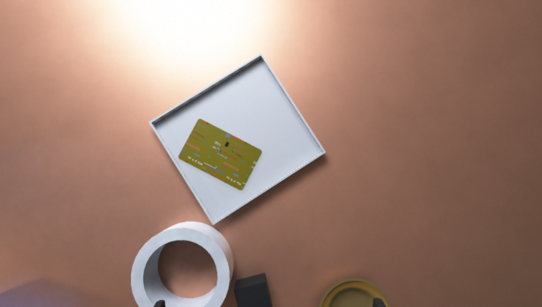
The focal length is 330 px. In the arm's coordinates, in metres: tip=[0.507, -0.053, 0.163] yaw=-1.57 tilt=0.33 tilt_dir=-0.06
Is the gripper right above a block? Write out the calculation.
Block: pixel (252, 291)
Where the gripper would land: (264, 220)
Error right in the image ~ -0.013 m
Error up in the image ~ -0.071 m
Image right, in the arm's axes = (cos(yaw), sin(yaw)) = (cos(-1.57), sin(-1.57)) = (0.001, -1.000)
Image up, in the arm's axes = (-sin(yaw), cos(yaw)) = (1.000, 0.001)
Move = error right * image right + error up * image up = -0.013 * (0.001, -1.000) + (-0.071) * (1.000, 0.001) = (-0.071, 0.013) m
New position = tip + move = (0.507, -0.053) + (-0.071, 0.013) = (0.436, -0.040) m
Distance to move = sqrt((-0.071)**2 + 0.013**2) = 0.072 m
Lined up (within 0.02 m)? 0.072 >= 0.02, so no
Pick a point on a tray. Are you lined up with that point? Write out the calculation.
Tray: pixel (248, 119)
Where the gripper would land: (264, 220)
Error right in the image ~ -0.018 m
Error up in the image ~ 0.121 m
Image right, in the arm's axes = (cos(yaw), sin(yaw)) = (cos(-1.57), sin(-1.57)) = (0.001, -1.000)
Image up, in the arm's axes = (-sin(yaw), cos(yaw)) = (1.000, 0.001)
Move = error right * image right + error up * image up = -0.018 * (0.001, -1.000) + 0.121 * (1.000, 0.001) = (0.121, 0.018) m
New position = tip + move = (0.507, -0.053) + (0.121, 0.018) = (0.628, -0.035) m
Distance to move = sqrt(0.121**2 + 0.018**2) = 0.122 m
Lined up (within 0.02 m)? 0.122 >= 0.02, so no
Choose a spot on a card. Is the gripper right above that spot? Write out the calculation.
Card: pixel (220, 154)
Where the gripper would land: (264, 220)
Error right in the image ~ -0.052 m
Error up in the image ~ 0.079 m
Image right, in the arm's axes = (cos(yaw), sin(yaw)) = (cos(-1.57), sin(-1.57)) = (0.001, -1.000)
Image up, in the arm's axes = (-sin(yaw), cos(yaw)) = (1.000, 0.001)
Move = error right * image right + error up * image up = -0.052 * (0.001, -1.000) + 0.079 * (1.000, 0.001) = (0.079, 0.052) m
New position = tip + move = (0.507, -0.053) + (0.079, 0.052) = (0.586, -0.001) m
Distance to move = sqrt(0.079**2 + 0.052**2) = 0.095 m
Lined up (within 0.02 m)? 0.095 >= 0.02, so no
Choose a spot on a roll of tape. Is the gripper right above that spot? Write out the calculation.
Roll of tape: pixel (149, 276)
Where the gripper would land: (264, 220)
Error right in the image ~ -0.125 m
Error up in the image ~ -0.055 m
Image right, in the arm's axes = (cos(yaw), sin(yaw)) = (cos(-1.57), sin(-1.57)) = (0.001, -1.000)
Image up, in the arm's axes = (-sin(yaw), cos(yaw)) = (1.000, 0.001)
Move = error right * image right + error up * image up = -0.125 * (0.001, -1.000) + (-0.055) * (1.000, 0.001) = (-0.055, 0.125) m
New position = tip + move = (0.507, -0.053) + (-0.055, 0.125) = (0.452, 0.072) m
Distance to move = sqrt((-0.055)**2 + 0.125**2) = 0.137 m
Lined up (within 0.02 m)? 0.137 >= 0.02, so no
